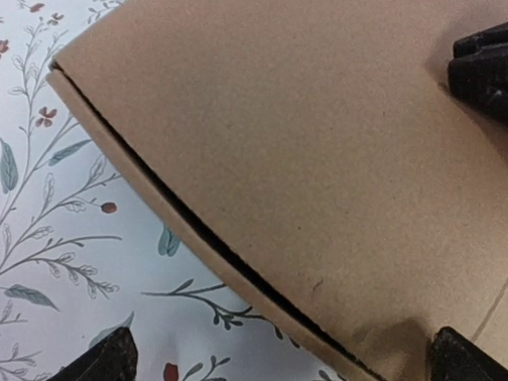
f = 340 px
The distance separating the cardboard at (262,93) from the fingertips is 8.2 cm.
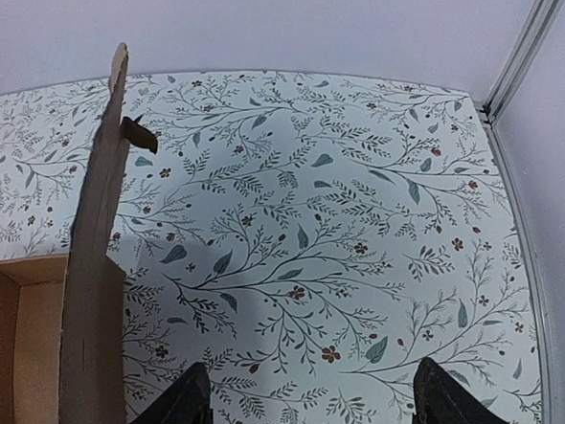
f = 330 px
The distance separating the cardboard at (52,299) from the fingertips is 39.7 cm.
